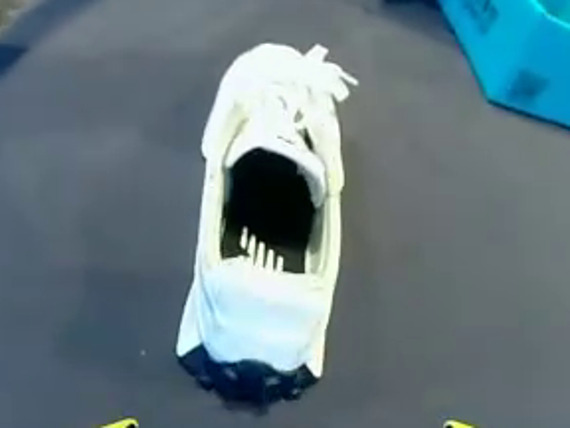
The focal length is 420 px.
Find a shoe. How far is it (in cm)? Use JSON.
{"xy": [268, 246], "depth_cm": 26.1}
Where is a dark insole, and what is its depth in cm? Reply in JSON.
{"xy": [268, 191], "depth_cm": 27.0}
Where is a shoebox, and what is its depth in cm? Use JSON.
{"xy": [553, 56], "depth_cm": 35.6}
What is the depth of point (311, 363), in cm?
25.1
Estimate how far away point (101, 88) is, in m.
0.355
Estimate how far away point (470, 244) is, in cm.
33.4
